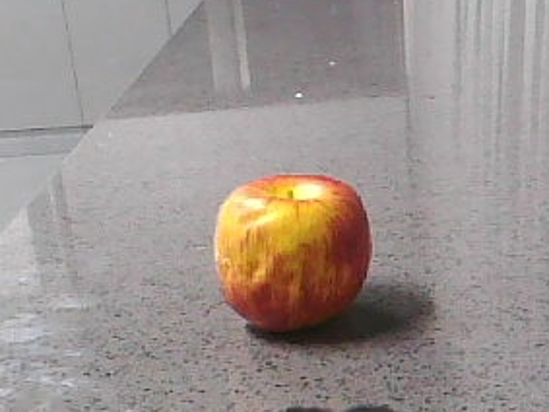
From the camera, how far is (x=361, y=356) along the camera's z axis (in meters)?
0.410

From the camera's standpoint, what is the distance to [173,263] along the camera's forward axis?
53.8 cm

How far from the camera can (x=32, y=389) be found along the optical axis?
414mm

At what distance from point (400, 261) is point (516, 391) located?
0.145m

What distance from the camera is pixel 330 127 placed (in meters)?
0.796

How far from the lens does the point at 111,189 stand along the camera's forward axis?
0.681 meters

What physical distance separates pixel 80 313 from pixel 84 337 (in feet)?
0.095

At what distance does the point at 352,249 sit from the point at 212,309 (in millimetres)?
88

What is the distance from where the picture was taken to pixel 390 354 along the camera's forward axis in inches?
16.10

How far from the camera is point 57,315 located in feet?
1.592

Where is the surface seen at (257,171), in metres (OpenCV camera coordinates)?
(-0.013, -0.024, 0.691)

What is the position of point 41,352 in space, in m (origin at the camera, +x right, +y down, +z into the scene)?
(-0.106, 0.068, 0.447)

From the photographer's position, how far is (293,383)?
0.393 metres

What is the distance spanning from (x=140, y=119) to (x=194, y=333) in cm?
45.6

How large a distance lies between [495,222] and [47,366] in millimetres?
263

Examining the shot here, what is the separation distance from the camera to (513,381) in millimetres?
376

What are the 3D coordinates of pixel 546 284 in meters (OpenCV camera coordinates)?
(0.133, 0.039, 0.461)
